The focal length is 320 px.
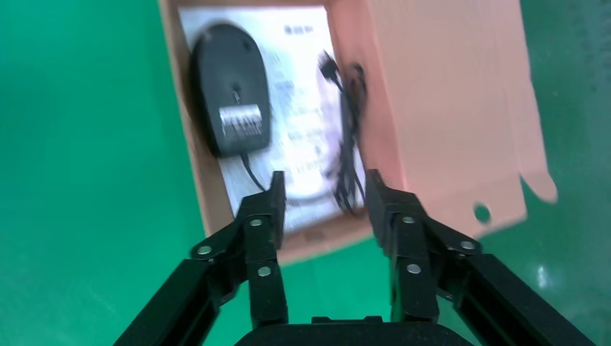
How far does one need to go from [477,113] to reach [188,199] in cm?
30.7

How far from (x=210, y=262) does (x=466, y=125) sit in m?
0.316

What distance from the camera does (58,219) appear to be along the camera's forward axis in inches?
8.72

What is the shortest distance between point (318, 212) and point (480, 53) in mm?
246

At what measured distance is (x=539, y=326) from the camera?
7.6 centimetres

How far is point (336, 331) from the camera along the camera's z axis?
7.0 centimetres

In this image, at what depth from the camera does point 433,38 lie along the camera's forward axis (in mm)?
312

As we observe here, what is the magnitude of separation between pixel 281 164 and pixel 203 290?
8.30 inches

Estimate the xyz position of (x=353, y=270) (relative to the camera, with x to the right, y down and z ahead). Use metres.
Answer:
(0.049, 0.101, 0.337)

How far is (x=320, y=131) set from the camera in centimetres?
32.3

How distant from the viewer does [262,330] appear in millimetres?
71

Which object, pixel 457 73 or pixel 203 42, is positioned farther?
pixel 457 73

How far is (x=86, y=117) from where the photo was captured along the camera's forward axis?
0.235 metres

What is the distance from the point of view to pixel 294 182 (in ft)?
1.000

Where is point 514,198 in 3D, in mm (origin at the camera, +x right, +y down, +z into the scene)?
(233, 25, 351)

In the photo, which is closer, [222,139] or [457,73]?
[222,139]

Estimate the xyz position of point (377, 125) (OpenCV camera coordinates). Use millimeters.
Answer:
(68, -50, 305)

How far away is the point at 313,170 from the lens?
31.4 cm

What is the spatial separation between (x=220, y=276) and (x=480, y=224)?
0.306m

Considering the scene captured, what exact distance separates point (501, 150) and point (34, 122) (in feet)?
1.421
